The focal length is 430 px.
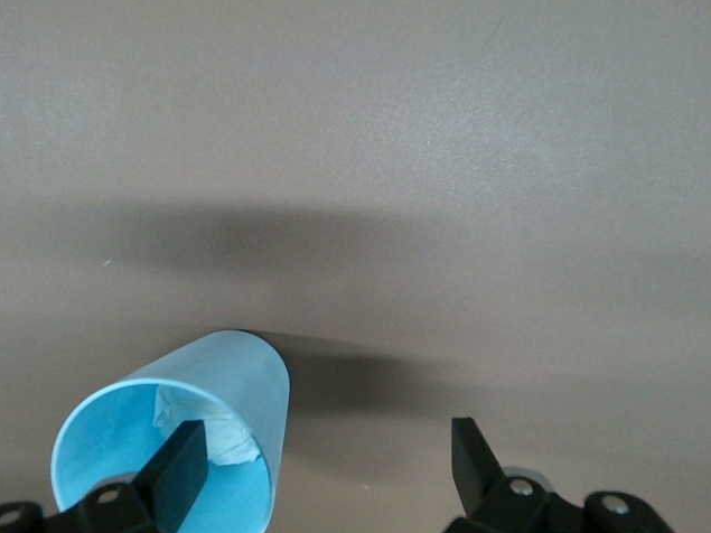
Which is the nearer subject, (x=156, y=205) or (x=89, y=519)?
(x=89, y=519)

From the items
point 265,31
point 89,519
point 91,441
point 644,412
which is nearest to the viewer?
point 89,519

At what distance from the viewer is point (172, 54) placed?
0.20 metres

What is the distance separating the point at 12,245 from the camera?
0.22 metres

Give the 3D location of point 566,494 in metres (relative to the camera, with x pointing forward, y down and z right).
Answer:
(0.229, 0.122, 0.113)

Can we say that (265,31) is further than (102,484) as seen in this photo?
Yes

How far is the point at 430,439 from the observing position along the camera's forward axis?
0.741ft

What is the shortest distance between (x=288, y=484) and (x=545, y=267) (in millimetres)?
176

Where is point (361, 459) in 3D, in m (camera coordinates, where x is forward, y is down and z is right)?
(0.230, 0.103, 0.003)

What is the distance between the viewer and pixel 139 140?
8.02 inches

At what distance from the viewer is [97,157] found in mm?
206

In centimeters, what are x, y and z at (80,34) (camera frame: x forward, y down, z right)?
(19.6, -10.5, -12.5)

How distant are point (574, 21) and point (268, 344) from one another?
0.20 meters

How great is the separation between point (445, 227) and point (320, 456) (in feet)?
0.45

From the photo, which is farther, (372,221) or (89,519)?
(372,221)

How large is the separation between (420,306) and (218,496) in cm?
12.3

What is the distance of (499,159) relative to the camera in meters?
0.20

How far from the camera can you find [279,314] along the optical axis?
0.22 m

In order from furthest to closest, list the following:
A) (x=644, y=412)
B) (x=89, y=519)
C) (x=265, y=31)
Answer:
(x=644, y=412), (x=265, y=31), (x=89, y=519)

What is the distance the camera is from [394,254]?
20.9 centimetres

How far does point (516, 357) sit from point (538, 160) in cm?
9.6

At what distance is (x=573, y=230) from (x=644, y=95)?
6.5 cm

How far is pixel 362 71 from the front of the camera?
194 millimetres
